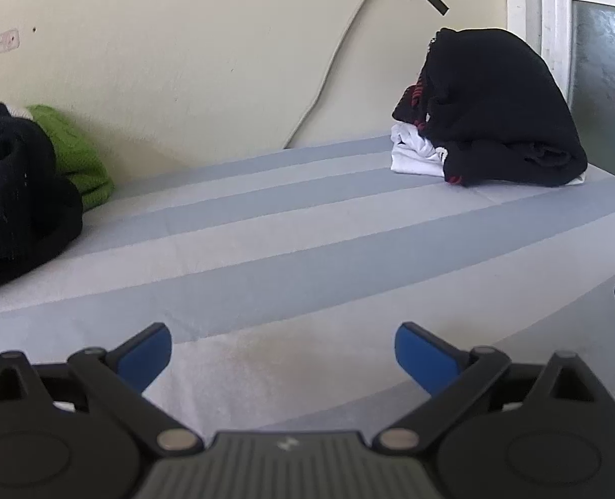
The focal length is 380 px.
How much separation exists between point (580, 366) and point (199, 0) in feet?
1.495

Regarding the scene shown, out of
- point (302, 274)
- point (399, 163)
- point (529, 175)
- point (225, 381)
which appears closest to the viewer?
point (225, 381)

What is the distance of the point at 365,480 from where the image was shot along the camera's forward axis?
0.166 ft

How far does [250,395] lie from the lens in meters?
0.155

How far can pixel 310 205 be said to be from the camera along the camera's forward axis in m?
0.301

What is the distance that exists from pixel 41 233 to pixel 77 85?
0.666ft

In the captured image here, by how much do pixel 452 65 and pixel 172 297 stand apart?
31.2 cm

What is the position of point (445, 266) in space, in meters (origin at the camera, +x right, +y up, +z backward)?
(0.084, -0.011, -0.219)

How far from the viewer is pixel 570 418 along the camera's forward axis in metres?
0.057

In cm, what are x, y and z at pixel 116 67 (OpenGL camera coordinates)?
(-21.5, 20.8, -35.4)

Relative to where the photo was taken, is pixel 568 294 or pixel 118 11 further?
pixel 118 11

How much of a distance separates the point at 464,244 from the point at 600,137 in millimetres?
372

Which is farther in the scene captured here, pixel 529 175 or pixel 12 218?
pixel 529 175

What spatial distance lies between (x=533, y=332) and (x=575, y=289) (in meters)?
0.055

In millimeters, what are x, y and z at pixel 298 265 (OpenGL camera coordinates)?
(-5, -10, -231)

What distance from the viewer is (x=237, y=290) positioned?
0.706 ft

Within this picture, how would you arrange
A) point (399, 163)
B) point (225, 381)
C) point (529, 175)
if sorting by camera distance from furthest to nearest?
1. point (399, 163)
2. point (529, 175)
3. point (225, 381)

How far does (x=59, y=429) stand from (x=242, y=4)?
446mm

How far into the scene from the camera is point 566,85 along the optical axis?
410 millimetres

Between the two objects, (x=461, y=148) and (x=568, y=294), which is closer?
(x=568, y=294)

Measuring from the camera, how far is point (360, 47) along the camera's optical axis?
430mm

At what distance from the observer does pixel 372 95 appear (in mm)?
464

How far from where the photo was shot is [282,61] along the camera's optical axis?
41.4cm
